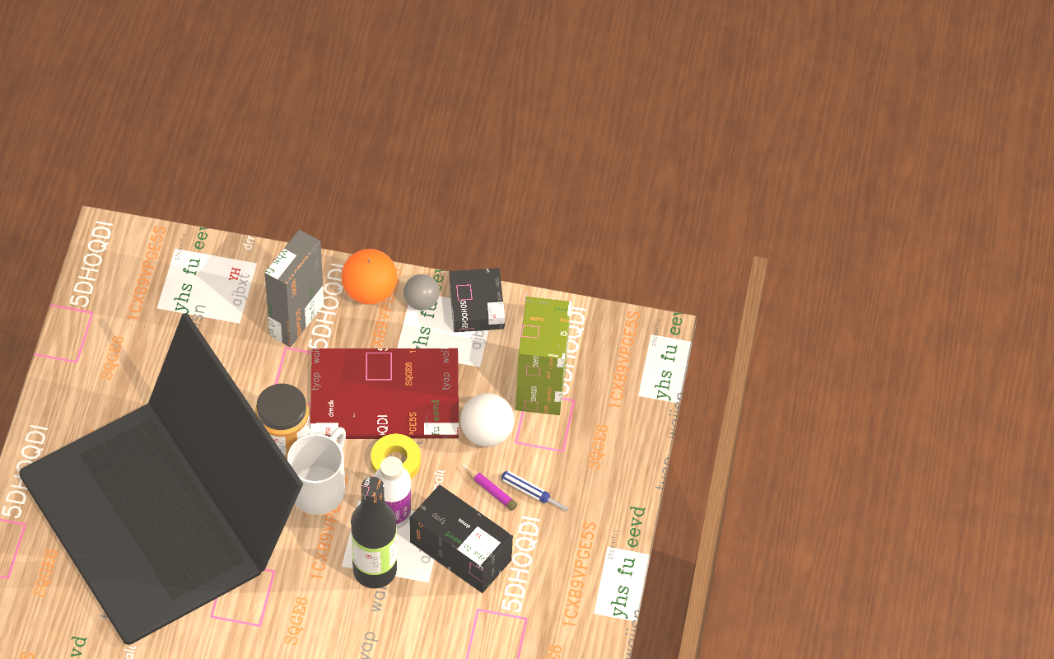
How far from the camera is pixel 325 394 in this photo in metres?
4.398

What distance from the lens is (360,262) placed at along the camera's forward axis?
4.442 m

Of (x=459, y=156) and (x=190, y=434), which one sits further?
(x=459, y=156)

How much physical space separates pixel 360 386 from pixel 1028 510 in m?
1.371

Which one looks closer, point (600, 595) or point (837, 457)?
point (600, 595)

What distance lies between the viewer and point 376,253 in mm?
4455

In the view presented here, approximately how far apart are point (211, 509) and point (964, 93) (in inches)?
77.66

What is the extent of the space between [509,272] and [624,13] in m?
0.607

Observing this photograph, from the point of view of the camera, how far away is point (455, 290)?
4.468 m

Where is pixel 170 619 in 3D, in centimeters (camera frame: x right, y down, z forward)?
(-47.9, 39.0, 420.5)

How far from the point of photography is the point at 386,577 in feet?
13.896

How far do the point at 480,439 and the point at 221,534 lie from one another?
0.378 meters

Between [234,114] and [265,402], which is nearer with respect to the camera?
[265,402]

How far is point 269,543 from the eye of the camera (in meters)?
4.209

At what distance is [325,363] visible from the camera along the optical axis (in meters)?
4.424

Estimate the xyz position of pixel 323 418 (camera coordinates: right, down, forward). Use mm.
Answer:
(-285, 124, 4377)

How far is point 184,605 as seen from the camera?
4216 millimetres
